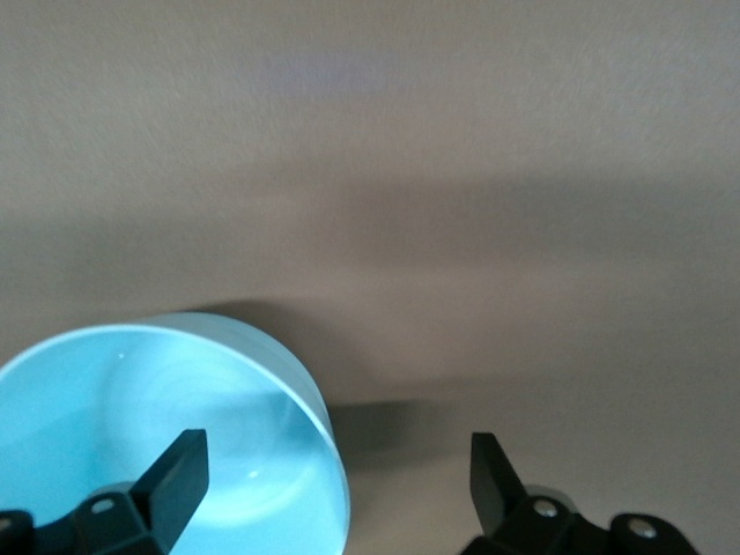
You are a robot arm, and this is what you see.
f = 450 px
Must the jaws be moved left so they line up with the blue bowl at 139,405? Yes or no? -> yes
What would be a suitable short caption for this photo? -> Gripper fingers near a light blue container
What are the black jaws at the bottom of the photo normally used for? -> They are normally used for grasping and holding objects.
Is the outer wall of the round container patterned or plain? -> Plain, with no visible pattern
